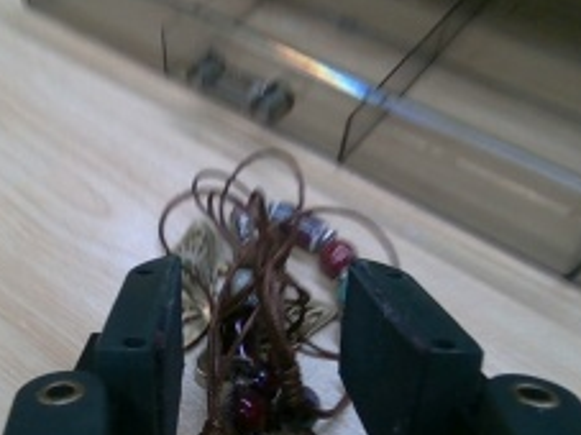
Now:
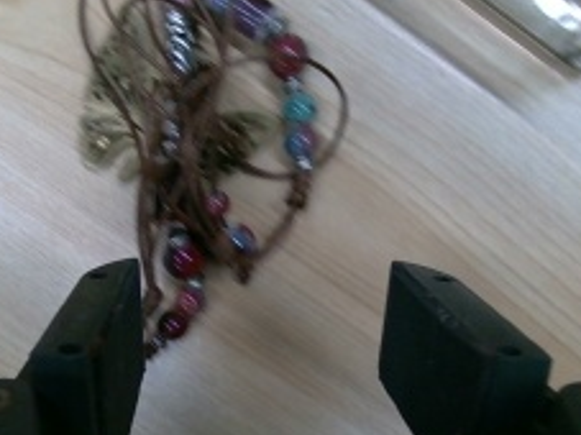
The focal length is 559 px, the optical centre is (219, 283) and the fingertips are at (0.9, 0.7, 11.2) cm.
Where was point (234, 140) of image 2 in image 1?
[298, 314]
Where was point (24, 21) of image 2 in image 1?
[110, 229]
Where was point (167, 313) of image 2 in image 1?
out of view
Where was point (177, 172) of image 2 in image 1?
[248, 314]
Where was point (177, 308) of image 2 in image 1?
out of view
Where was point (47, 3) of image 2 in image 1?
[132, 219]
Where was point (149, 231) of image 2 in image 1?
[214, 368]
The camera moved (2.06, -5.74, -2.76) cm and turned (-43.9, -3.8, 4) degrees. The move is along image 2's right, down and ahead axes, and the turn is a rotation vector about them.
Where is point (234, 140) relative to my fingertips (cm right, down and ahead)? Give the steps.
Match in image 1: (298, 314)
Lens distortion: small
Without the rotation = (298, 314) rotated by (43.9, 3.8, -4) degrees = (354, -212)
Disparity in y = -212 − 140 = -352 px
Pixels from centre = -212 − 283 = -495 px
Depth = (focal length × move down − pixels from centre × move ahead) / disparity = (559 × (-5.74) − (-495) × (-2.76)) / (-352) = (-3208.66 − 1366.2) / (-352) = -4574.86 / (-352) = 13.0 cm
Right of the camera = (x − centre x) × depth / focal length = (234 − 219) × 13.0 / 559 = 0.3 cm
Down from the camera = (y − centre y) × depth / focal length = (140 − 283) × 13.0 / 559 = -3.3 cm
From the fingertips = (right, down, depth) − fingertips = (0.3, -3.3, 13.0) − (0.9, 0.7, 11.2) = (-0.6, -4.0, 1.8) cm
Between the fingers? no
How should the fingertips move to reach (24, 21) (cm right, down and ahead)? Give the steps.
Match in image 1: (110, 229)
Lens distortion: small
Without the rotation = (110, 229) rotated by (43.9, 3.8, -4) degrees = (78, -349)
Disparity in y = -349 − 21 = -370 px
Pixels from centre = -349 − 283 = -632 px
Depth = (focal length × move down − pixels from centre × move ahead) / disparity = (559 × (-5.74) − (-632) × (-2.76)) / (-370) = (-3208.66 − 1744.32) / (-370) = -4952.98 / (-370) = 13.4 cm
Right of the camera = (x − centre x) × depth / focal length = (24 − 219) × 13.4 / 559 = -4.7 cm
Down from the camera = (y − centre y) × depth / focal length = (21 − 283) × 13.4 / 559 = -6.3 cm
From the fingertips = (right, down, depth) − fingertips = (-4.7, -6.3, 13.4) − (0.9, 0.7, 11.2) = (-5.6, -7.0, 2.2) cm
Between the fingers? no
